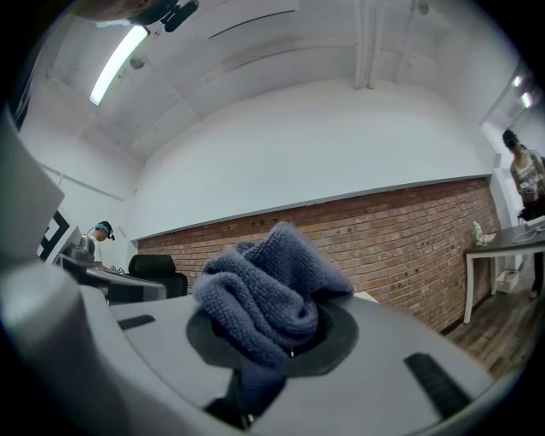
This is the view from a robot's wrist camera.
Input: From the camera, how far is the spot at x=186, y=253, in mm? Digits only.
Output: 1217
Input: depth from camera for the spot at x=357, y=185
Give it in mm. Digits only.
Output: 787
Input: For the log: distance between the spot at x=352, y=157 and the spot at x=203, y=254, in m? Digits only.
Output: 1.560
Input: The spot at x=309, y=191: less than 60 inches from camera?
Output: Yes.
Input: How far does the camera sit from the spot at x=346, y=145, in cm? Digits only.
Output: 87.5
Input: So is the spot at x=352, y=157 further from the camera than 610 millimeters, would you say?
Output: Yes.
